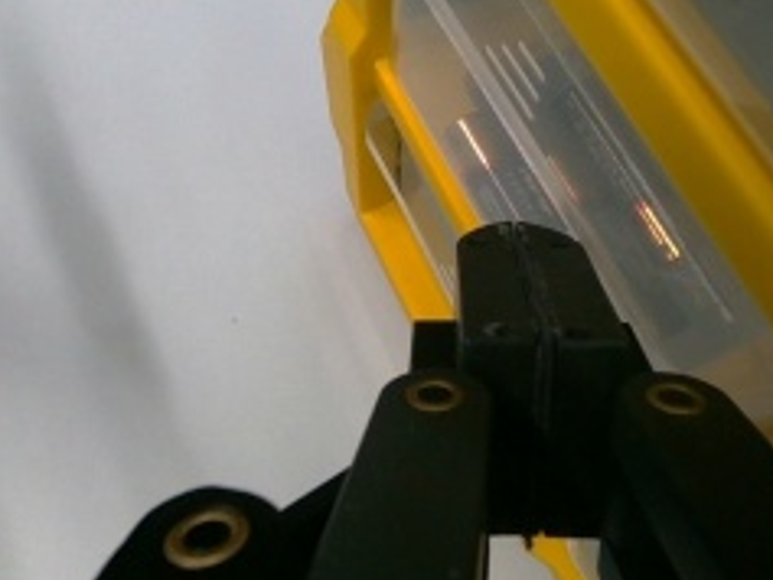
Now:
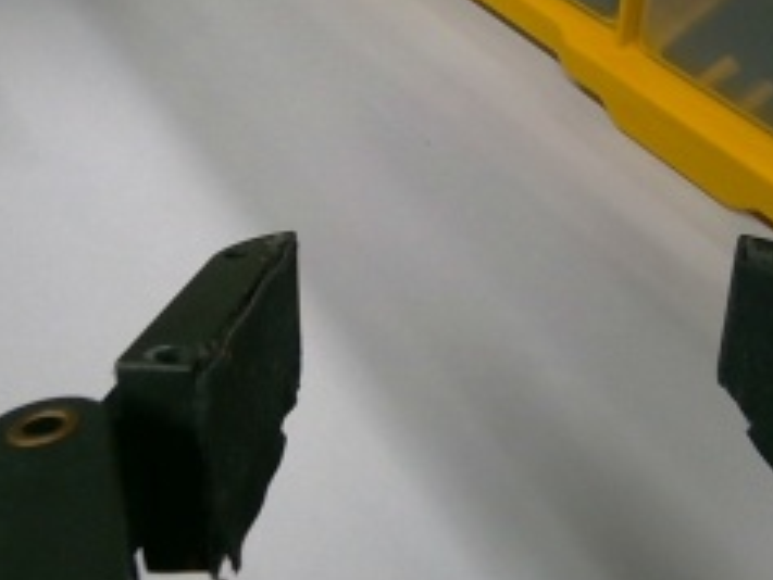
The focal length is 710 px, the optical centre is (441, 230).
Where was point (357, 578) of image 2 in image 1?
out of view
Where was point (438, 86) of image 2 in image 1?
out of view
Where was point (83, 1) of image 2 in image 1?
[123, 439]
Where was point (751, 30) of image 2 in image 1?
out of view
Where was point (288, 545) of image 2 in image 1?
out of view
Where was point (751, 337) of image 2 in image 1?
on the gripper
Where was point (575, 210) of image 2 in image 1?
out of view
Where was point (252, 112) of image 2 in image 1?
out of view
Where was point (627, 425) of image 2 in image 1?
out of view
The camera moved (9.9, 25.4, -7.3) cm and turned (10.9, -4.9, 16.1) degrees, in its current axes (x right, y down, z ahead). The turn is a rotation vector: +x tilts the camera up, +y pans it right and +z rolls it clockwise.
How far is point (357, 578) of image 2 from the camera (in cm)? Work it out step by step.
Same point in image 1: out of view, so can't triangulate
Estimated depth ≈ 17.6 cm
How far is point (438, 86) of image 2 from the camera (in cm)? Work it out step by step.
Same point in image 1: out of view, so can't triangulate
Estimated depth ≈ 26.3 cm
